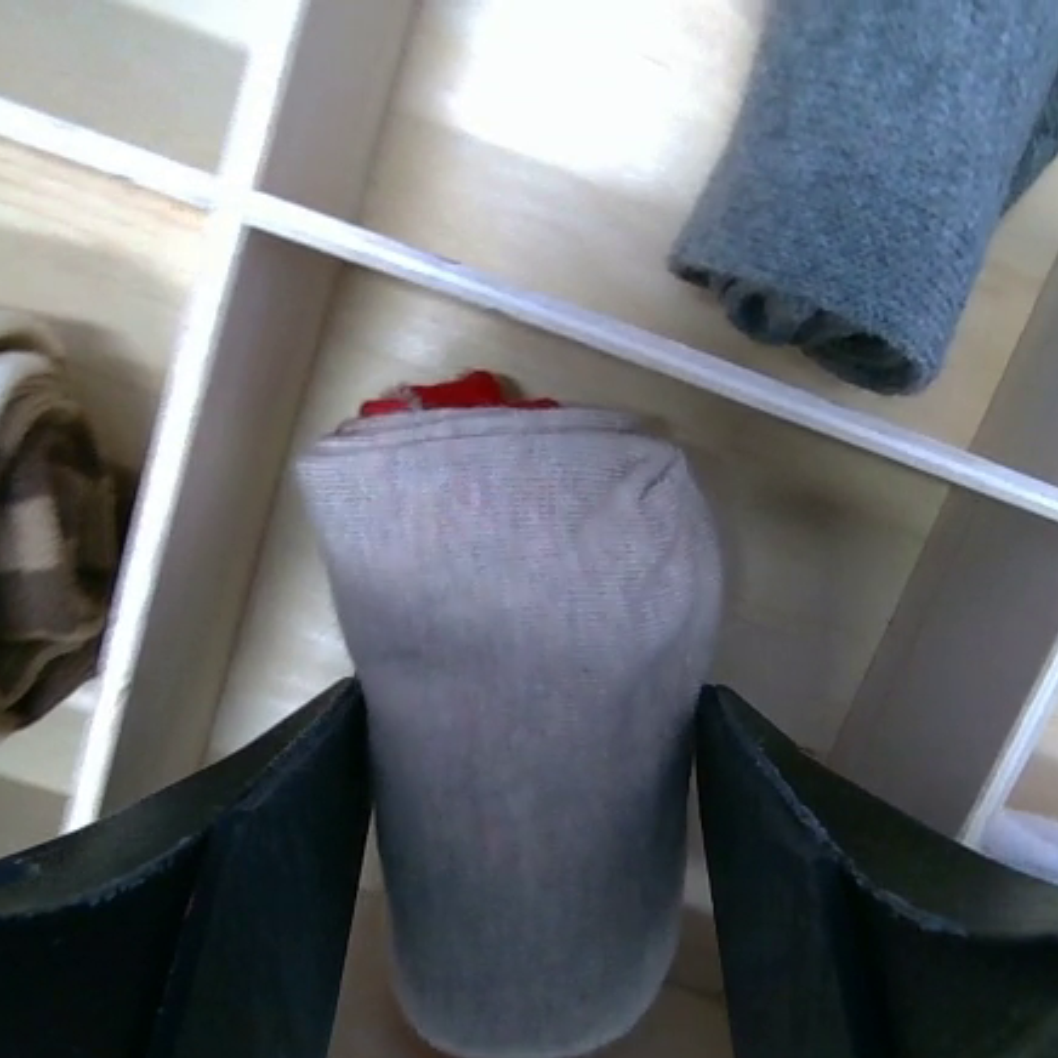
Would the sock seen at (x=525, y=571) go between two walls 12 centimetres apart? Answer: yes
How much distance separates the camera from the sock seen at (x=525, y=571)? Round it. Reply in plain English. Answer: The image puts the sock seen at (x=525, y=571) at a depth of 12 centimetres.
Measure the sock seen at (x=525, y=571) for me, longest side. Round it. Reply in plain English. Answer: A ruler laid along the sock seen at (x=525, y=571) would read about 10 centimetres.
